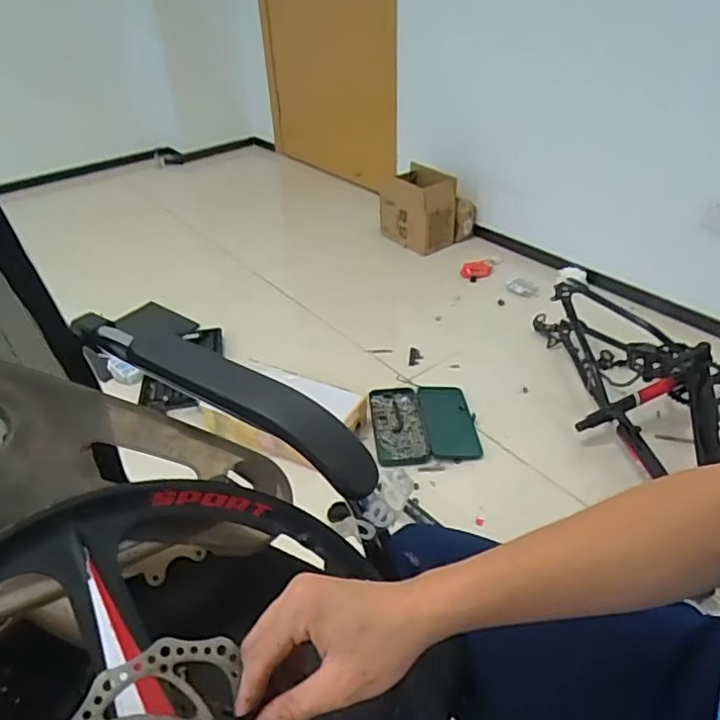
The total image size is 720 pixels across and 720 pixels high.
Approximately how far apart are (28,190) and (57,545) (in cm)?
231.3

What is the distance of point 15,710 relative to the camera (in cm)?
49.8

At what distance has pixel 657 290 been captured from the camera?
6.030 feet

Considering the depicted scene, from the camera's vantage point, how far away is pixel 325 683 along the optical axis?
1.130ft

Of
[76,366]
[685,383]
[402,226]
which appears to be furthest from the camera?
[402,226]

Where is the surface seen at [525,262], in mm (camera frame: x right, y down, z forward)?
(570, -335, 2007)

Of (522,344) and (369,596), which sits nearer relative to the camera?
(369,596)

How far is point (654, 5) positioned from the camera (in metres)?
0.844

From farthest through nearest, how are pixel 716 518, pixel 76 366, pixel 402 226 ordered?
1. pixel 402 226
2. pixel 76 366
3. pixel 716 518

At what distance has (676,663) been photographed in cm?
49.3

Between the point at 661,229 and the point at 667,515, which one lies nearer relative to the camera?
the point at 667,515

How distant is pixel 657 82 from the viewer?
1.084m

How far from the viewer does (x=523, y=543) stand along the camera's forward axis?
1.282 feet

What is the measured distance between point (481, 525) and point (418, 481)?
16.7 cm

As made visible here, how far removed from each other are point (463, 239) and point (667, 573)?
192.5 centimetres

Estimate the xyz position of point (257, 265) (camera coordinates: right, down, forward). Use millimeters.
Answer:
(-362, -334, 2064)

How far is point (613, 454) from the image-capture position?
1.456 meters

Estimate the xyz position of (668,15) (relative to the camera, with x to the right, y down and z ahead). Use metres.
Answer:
(0.470, -0.526, 0.890)

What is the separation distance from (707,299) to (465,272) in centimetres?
75.9

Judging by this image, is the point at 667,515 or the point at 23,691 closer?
the point at 667,515

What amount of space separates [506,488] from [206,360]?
91.4 centimetres

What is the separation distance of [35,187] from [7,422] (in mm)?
2189

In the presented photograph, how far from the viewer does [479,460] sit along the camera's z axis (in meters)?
1.322
